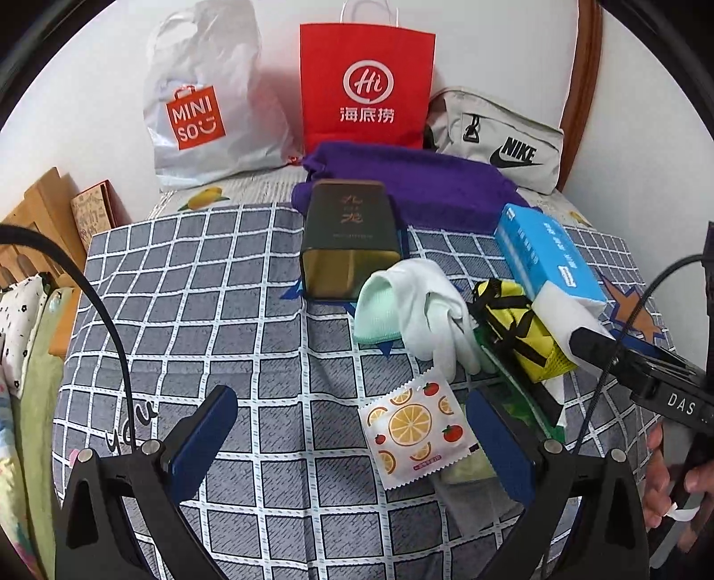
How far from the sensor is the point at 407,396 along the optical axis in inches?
6.75

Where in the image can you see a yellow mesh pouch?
(522,330)

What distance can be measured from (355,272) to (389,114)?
367 millimetres

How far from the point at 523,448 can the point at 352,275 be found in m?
0.180

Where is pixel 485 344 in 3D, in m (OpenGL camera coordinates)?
(0.097, -0.025, -0.183)

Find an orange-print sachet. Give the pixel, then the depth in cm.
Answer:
(413, 431), 15.6 cm

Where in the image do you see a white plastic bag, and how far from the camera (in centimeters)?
(201, 98), 25.4 centimeters

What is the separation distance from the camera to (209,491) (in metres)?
0.138

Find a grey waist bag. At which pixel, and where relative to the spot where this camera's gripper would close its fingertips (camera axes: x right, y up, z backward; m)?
[500, 138], offset (0.289, 0.369, -0.269)

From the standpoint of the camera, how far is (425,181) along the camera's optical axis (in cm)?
40.6

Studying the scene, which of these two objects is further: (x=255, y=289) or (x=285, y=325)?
(x=255, y=289)

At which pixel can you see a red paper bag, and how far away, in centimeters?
[364, 85], 34.6 centimeters

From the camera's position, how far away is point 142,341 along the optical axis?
7.95 inches

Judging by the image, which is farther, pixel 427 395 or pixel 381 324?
pixel 381 324

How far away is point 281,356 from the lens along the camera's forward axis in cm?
20.3

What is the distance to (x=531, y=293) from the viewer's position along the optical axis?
0.787 ft

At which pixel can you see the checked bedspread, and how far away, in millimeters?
(188, 286), 246 millimeters

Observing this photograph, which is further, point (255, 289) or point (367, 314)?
point (255, 289)

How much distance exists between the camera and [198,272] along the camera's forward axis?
25.8 centimetres

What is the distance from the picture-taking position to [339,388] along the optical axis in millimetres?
192

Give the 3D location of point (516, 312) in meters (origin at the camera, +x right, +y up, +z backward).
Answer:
(0.134, -0.002, -0.196)

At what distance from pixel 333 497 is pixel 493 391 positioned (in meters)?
0.144

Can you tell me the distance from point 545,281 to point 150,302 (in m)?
0.397
